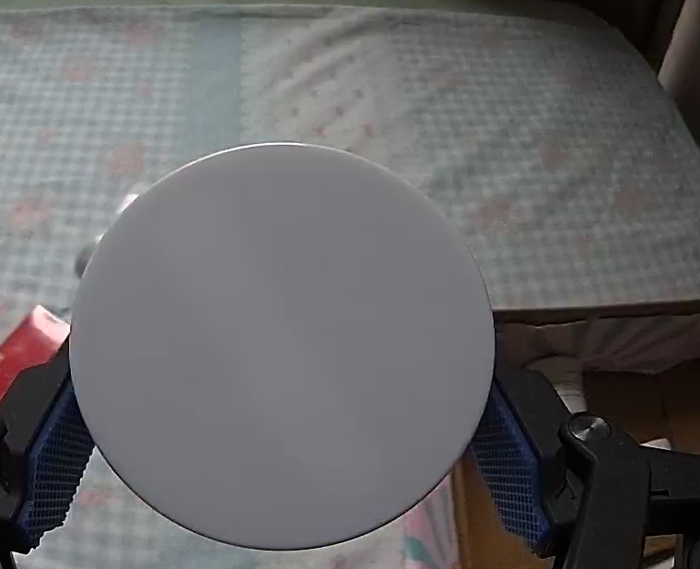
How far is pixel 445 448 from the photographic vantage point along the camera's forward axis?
0.275ft

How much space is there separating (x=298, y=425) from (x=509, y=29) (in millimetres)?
739

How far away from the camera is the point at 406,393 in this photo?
8.5 cm

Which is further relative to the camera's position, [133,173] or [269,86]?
[269,86]

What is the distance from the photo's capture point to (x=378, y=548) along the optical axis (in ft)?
1.186

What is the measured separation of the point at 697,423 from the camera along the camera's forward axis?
42.1 cm

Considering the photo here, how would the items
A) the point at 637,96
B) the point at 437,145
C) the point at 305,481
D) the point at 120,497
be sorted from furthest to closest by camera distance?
the point at 637,96, the point at 437,145, the point at 120,497, the point at 305,481

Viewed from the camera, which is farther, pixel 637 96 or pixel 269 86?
pixel 637 96

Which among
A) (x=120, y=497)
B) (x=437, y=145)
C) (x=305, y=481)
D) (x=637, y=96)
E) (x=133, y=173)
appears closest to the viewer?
(x=305, y=481)

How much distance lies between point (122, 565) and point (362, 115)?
1.548ft

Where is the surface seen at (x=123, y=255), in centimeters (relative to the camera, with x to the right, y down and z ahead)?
(-3.6, -0.4, 8.6)

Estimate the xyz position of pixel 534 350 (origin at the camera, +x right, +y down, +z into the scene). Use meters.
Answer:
(0.131, 0.051, 0.390)

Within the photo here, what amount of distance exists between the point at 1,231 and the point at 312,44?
1.332 ft

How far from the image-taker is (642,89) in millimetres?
668

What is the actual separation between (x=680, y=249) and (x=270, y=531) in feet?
1.886

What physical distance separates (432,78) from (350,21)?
0.131 m

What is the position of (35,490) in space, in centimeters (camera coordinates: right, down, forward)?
(-4.4, 3.2, 7.0)

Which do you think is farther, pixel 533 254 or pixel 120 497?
pixel 533 254

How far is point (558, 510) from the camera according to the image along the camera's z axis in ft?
0.239

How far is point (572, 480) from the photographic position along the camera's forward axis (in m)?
0.079

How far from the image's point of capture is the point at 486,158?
56.0 cm

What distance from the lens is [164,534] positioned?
34.2cm
